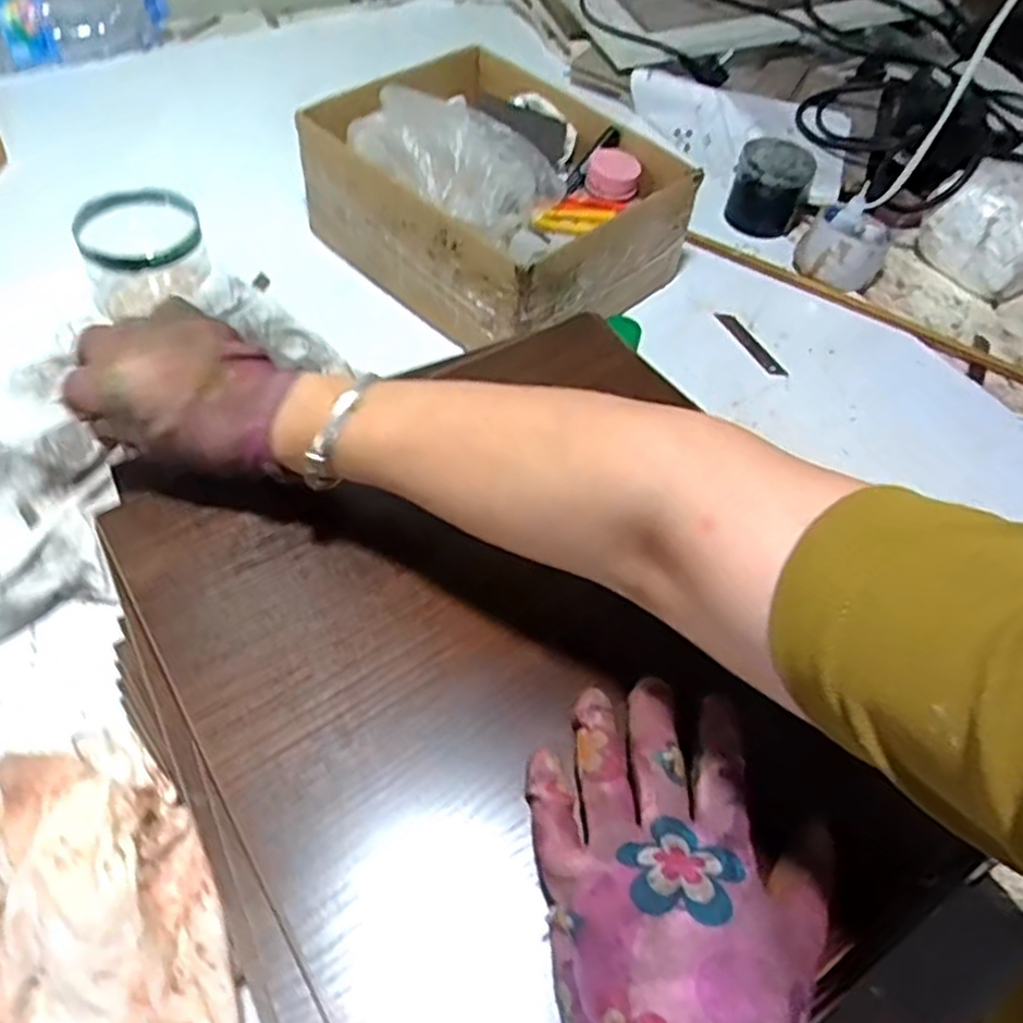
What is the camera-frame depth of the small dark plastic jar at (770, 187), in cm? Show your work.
Opposite edges: (786, 140), (753, 237)
True span across the view: about 11.7 cm
Apparent span = sqrt((786 - 753)^2 + (237 - 140)^2) = 102 px
Focal length: about 780 px
Depth = focal length * true span / apparent span = 780 * 11.7 / 102 = 89.5 cm
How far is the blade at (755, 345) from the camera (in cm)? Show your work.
Opposite edges: (719, 313), (780, 376)
True span across the view: about 8.8 cm
Apparent span = sqrt((780 - 719)^2 + (376 - 313)^2) = 88 px
Depth = focal length * true span / apparent span = 780 * 8.8 / 88 = 78.0 cm
